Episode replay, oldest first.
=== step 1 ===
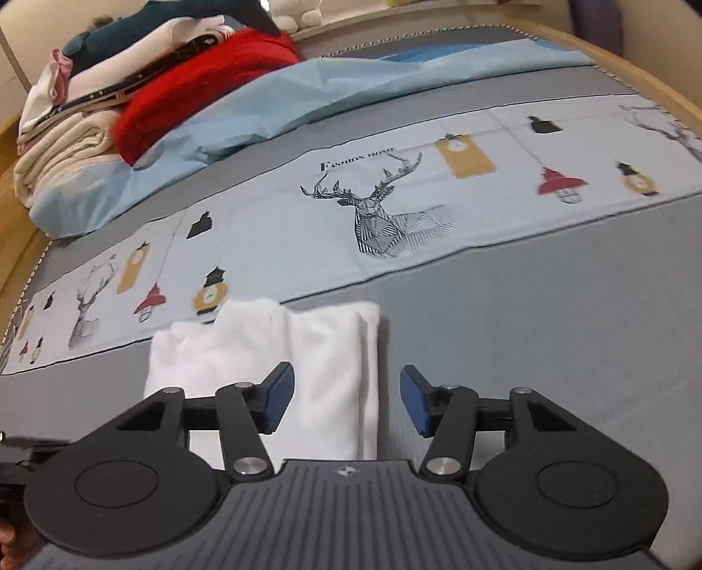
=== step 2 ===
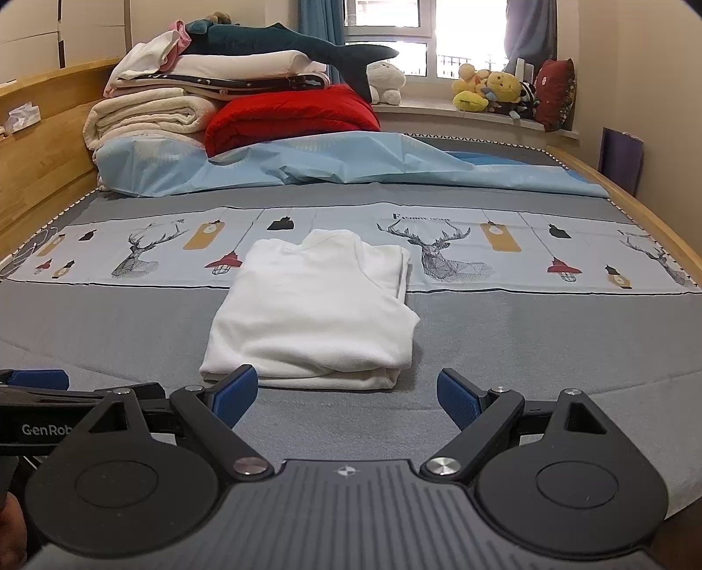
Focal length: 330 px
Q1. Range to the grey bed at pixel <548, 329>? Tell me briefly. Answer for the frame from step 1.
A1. Estimated at 0.247 m.

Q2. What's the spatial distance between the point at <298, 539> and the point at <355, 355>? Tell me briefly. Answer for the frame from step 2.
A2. Estimated: 0.296 m.

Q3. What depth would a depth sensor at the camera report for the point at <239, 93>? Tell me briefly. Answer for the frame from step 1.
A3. It's about 0.646 m away.

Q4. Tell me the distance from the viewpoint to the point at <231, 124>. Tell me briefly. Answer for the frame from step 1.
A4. Estimated at 0.673 m.

